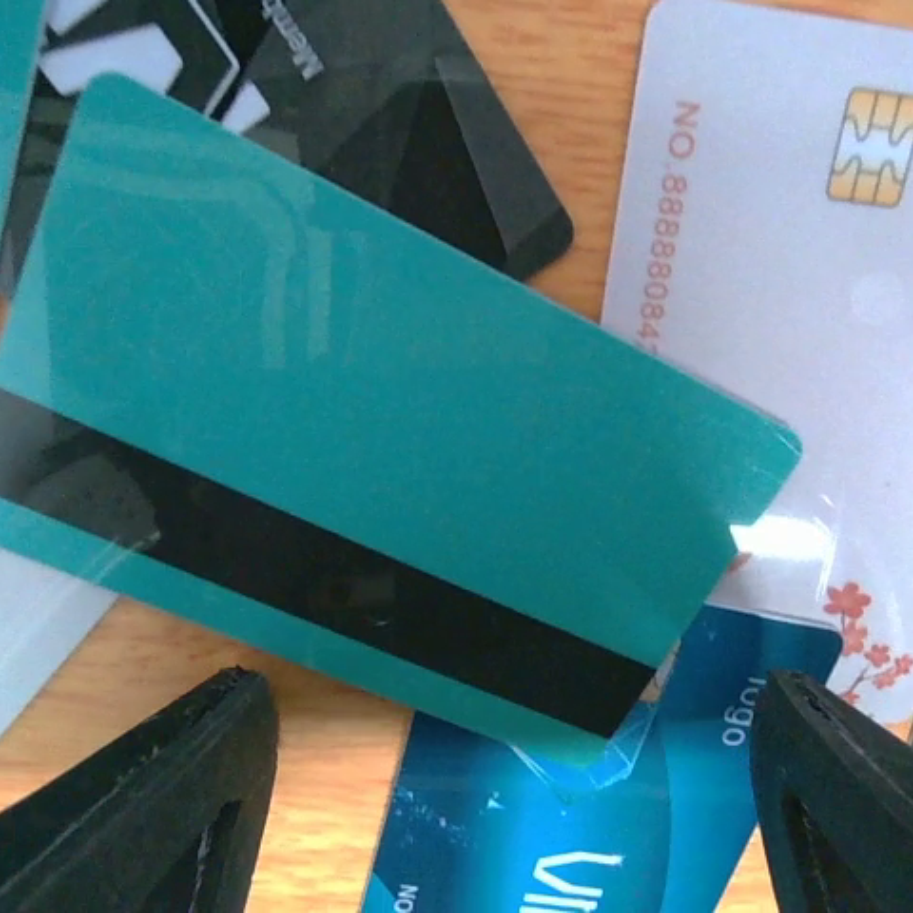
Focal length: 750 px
<question>Viewed upside down, would the blue card seen at (495, 828) look higher in the photo than the teal card seen at (343, 447)?</question>
<answer>Yes.</answer>
<question>In the camera's view, should the gripper head right or left to get from the blue card seen at (495, 828) to the teal card seen at (343, 447)?</question>
<answer>Left.</answer>
<question>Suppose this photo were printed on window glass so it reads correctly from indoors. Seen from indoors, is the blue card seen at (495, 828) to the left or right of the teal card seen at (343, 447)?</question>
<answer>Right.</answer>
